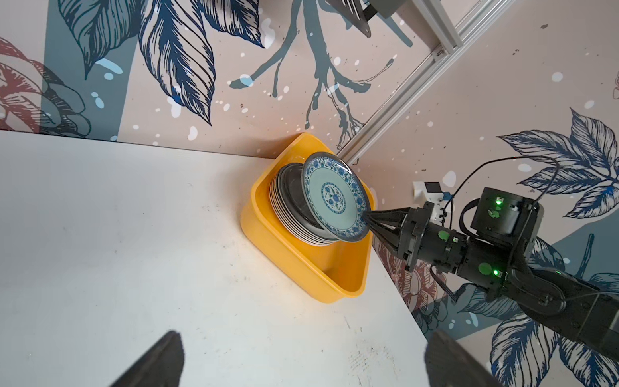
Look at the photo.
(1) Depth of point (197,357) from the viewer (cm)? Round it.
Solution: Somewhere near 31 cm.
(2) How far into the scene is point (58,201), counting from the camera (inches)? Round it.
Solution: About 12 in.
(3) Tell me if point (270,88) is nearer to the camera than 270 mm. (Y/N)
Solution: N
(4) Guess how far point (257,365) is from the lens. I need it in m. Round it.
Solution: It's roughly 0.35 m from the lens.
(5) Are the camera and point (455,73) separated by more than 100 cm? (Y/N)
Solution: N
